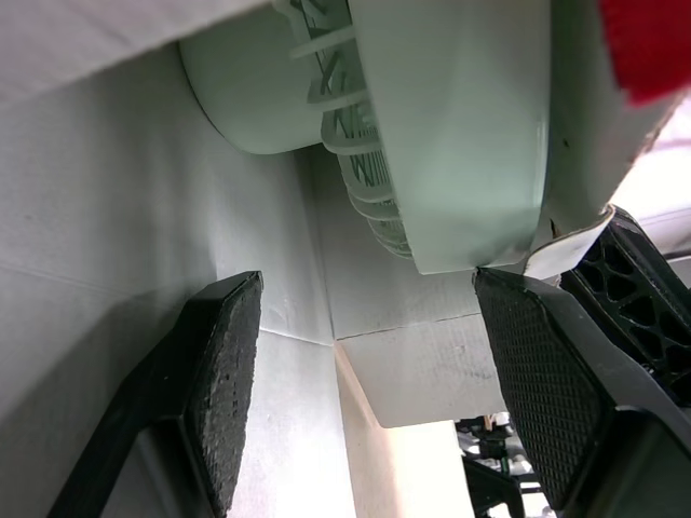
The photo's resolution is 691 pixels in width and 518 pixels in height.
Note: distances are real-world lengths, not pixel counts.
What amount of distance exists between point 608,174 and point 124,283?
84 mm

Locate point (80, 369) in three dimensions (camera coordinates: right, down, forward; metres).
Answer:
(-0.042, 0.017, 0.067)

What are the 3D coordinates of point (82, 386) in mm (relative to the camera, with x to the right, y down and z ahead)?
(-42, 20, 67)

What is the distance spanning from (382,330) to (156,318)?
12.6 cm

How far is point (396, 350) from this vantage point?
0.201 meters

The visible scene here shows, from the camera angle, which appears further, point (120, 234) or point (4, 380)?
point (120, 234)

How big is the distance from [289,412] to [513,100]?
0.108 metres

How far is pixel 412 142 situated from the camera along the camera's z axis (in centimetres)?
6.9

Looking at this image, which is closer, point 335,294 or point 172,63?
point 172,63

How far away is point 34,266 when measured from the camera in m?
0.063

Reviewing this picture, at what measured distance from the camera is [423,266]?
99 mm

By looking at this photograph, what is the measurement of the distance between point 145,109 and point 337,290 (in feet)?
0.408

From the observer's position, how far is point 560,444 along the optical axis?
6.6 centimetres

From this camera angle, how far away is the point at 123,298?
7.7 centimetres

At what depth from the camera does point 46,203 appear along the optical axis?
0.067 m

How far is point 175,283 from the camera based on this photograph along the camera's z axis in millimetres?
90

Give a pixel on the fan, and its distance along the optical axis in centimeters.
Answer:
(432, 141), 6.8 centimeters

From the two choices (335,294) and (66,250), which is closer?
(66,250)
